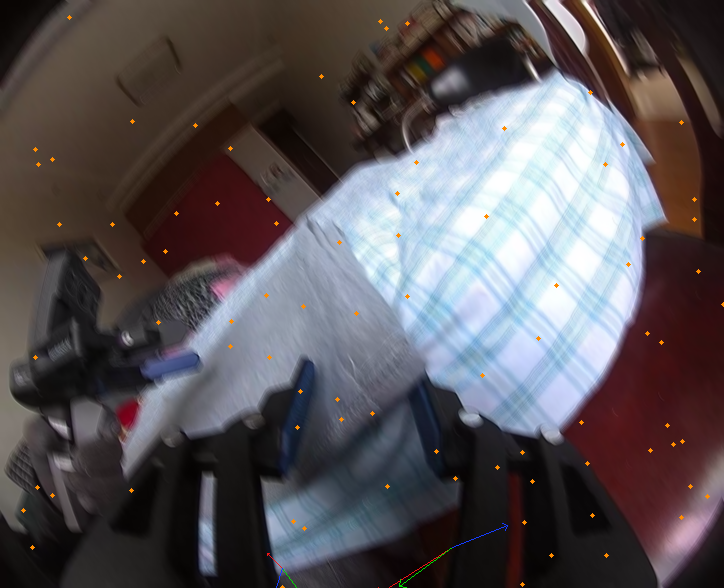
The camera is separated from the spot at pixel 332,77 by two hundred eighty-four centimetres.
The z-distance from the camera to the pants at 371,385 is ten centimetres.
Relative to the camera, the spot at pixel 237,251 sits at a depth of three hundred fifty-three centimetres.
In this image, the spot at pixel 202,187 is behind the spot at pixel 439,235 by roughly three hundred seven centimetres.
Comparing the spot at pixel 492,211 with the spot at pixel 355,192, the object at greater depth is the spot at pixel 355,192.
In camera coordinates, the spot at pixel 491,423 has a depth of seven centimetres.
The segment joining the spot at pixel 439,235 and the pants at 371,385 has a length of ten centimetres.
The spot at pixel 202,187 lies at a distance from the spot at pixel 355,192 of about three hundred sixty-one centimetres.
